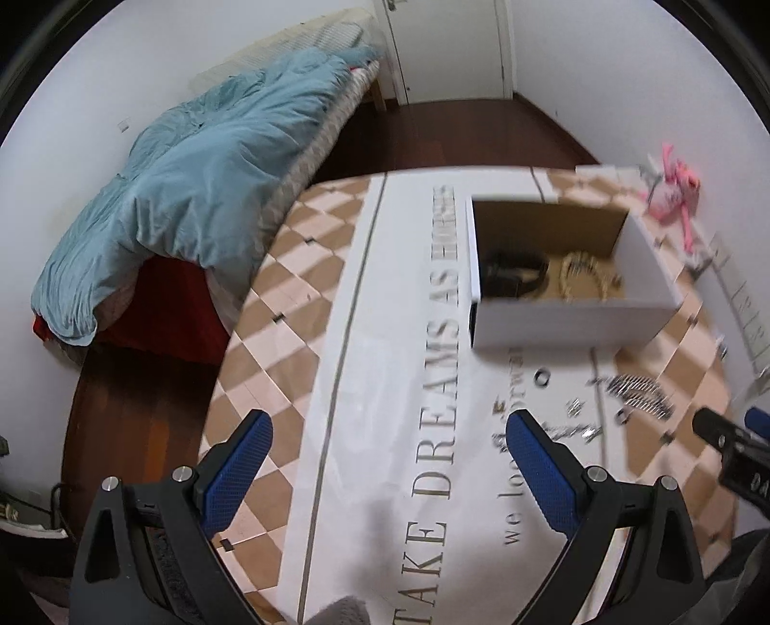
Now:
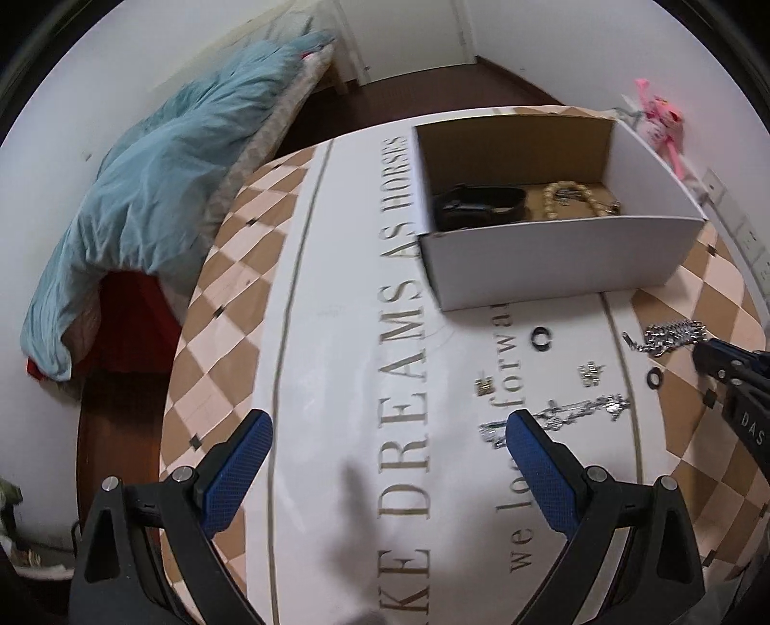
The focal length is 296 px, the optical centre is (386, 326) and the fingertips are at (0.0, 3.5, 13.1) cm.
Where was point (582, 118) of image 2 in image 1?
[603, 208]
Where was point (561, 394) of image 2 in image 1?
[551, 418]
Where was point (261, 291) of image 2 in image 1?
[322, 308]
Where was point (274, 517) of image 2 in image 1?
[321, 495]
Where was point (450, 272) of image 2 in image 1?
[489, 328]
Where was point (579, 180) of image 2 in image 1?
[592, 252]
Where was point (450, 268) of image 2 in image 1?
[489, 323]
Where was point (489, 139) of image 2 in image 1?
[528, 217]
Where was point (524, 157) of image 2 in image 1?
[552, 233]
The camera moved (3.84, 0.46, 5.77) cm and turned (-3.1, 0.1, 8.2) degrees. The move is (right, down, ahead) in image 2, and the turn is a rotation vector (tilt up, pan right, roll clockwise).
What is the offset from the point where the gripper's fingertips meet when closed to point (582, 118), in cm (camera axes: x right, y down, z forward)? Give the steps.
Same point in image 1: (603, 208)
Lens distortion: too large to triangulate
Depth by eye: about 14.6 cm
Right of the camera: about 15.1 cm
Down from the camera: about -16.1 cm
From the fingertips = (right, down, depth) - fingertips = (15.1, -16.1, 14.6) - (0.0, 3.5, 13.1) = (15.1, -19.6, 1.5) cm
Is that point where the fingertips would close? no
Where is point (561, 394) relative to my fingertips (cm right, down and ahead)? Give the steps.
Same point in image 1: (551, 418)
Lens distortion: too large to triangulate
Depth by eye: about 14.1 cm
Right of the camera: about 9.7 cm
Down from the camera: about 3.8 cm
From the fingertips = (right, down, depth) - fingertips = (9.7, 3.8, 14.1) - (0.0, 3.5, 13.1) = (9.7, 0.3, 1.0) cm
Is that point where the fingertips would close? no
